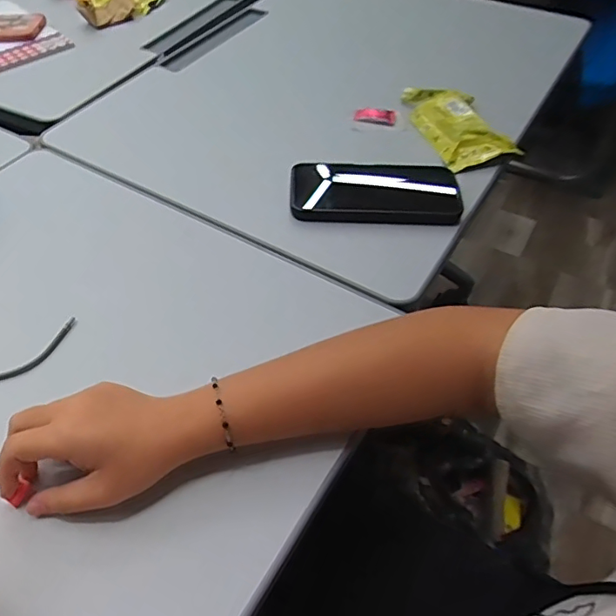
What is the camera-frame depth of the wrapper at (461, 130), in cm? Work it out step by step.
Edges: (404, 89), (522, 154)
Physical span across the line of sight ≈ 16.5 cm
Span in pixels = √((522 - 404)² + (154 - 89)²) = 135 px
Focal length ≈ 530 px
Distance from the camera = focal length × physical span / span in pixels = 530 × 16.5 / 135 = 64.8 cm
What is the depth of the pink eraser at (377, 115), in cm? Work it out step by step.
Edges: (354, 113), (396, 118)
Physical span across the line of sight ≈ 5.5 cm
Span in pixels = √((396 - 354)² + (118 - 113)²) = 42 px
Distance from the camera = focal length × physical span / span in pixels = 530 × 5.5 / 42 = 69.4 cm
